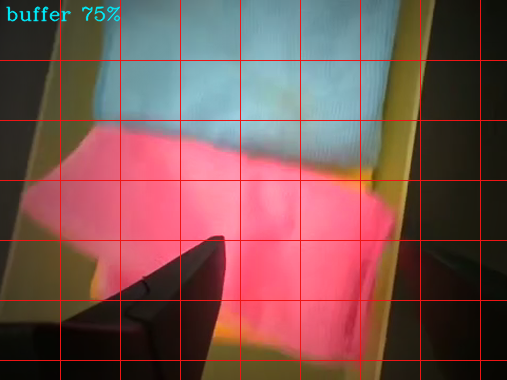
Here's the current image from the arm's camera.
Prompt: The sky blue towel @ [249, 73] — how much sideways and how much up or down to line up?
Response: 0.028 m to the left, 0.053 m up.

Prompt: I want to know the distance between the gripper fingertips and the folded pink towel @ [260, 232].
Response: About 0.056 m.

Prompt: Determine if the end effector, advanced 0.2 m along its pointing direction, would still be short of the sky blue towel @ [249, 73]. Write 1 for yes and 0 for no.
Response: 0

